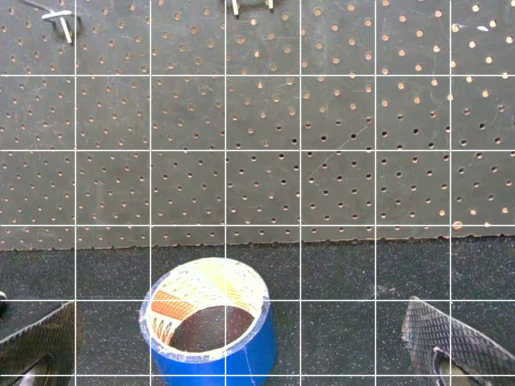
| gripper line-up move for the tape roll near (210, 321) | 0.029m left; 0.153m down. |
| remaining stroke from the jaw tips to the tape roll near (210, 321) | 0.131m. |
